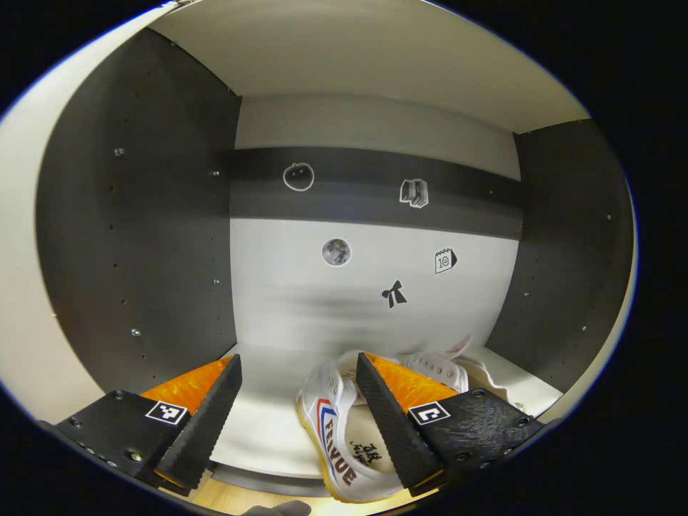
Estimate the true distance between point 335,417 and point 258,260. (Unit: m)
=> Approx. 0.264 metres.
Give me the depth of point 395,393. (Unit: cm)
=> Approx. 9.4 centimetres.
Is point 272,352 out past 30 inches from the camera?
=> No.
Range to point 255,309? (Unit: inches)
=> Approx. 13.6 inches.
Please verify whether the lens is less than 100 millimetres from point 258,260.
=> No.
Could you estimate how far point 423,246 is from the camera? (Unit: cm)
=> Approx. 33.4 centimetres.
